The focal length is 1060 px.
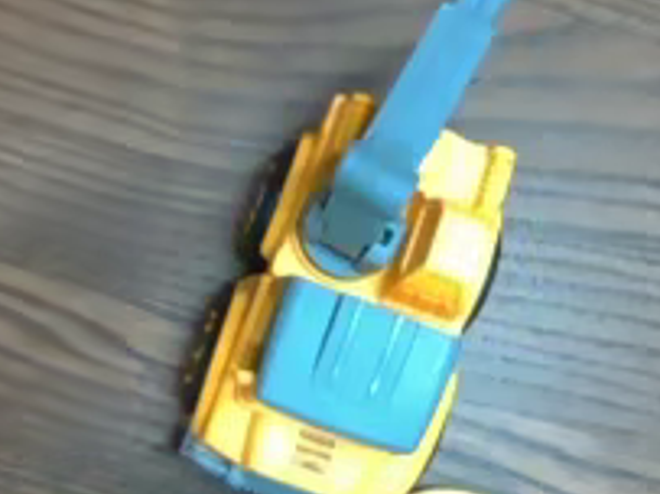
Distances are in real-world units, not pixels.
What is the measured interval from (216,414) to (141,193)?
2.89 inches

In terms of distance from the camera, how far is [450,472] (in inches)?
11.55

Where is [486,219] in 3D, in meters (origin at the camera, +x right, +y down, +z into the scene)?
(0.035, -0.006, 0.239)

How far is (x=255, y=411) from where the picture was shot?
0.799 ft

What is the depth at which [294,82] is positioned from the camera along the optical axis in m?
0.303

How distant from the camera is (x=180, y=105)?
0.297 meters

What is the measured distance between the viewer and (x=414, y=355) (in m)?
0.226

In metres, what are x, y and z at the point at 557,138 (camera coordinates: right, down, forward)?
(0.068, -0.032, 0.311)

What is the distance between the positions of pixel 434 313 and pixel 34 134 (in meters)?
0.126

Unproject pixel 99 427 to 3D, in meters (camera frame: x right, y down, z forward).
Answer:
(-0.061, 0.047, 0.282)

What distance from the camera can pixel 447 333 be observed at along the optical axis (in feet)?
0.748

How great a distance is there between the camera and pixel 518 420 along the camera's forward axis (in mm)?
298

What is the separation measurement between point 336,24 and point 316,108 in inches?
1.04

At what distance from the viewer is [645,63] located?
319 millimetres

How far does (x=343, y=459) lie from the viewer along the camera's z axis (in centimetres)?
24.3
